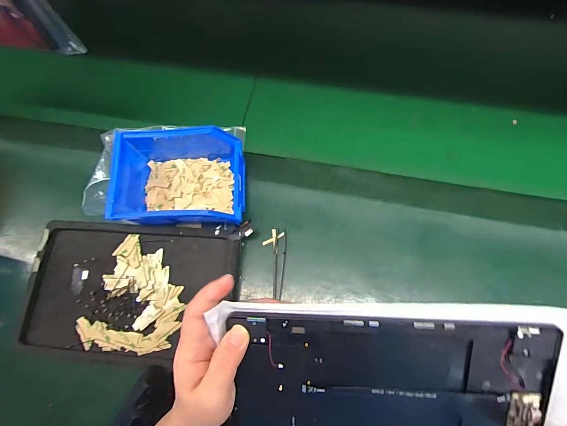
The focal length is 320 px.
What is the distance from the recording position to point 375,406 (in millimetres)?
256

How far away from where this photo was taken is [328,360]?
249 mm

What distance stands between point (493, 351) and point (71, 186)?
0.615m

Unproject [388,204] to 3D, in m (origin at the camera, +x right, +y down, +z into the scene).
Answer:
(0.129, -0.011, 0.396)

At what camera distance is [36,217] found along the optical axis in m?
0.494

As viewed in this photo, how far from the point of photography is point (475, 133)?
0.432m

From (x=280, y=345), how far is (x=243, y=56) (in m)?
0.881

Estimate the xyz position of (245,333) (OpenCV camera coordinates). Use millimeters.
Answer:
(-28, 89, 241)

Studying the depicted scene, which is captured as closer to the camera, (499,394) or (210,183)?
(499,394)

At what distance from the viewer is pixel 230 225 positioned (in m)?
0.418

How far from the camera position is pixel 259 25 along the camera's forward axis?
94.8cm

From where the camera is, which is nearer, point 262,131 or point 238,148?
point 238,148

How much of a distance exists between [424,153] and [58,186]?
564 mm

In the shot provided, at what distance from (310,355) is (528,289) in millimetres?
278

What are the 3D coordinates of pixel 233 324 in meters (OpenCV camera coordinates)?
(-0.038, 0.084, 0.246)

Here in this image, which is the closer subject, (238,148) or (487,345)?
(487,345)

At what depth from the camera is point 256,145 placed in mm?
446

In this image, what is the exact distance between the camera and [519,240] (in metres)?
0.374

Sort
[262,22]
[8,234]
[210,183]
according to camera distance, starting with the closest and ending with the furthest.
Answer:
[210,183], [8,234], [262,22]

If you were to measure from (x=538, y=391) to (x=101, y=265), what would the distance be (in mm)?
461

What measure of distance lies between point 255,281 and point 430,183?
0.821 feet

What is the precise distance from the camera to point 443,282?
1.207 feet

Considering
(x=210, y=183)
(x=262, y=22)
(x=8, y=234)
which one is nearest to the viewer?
(x=210, y=183)
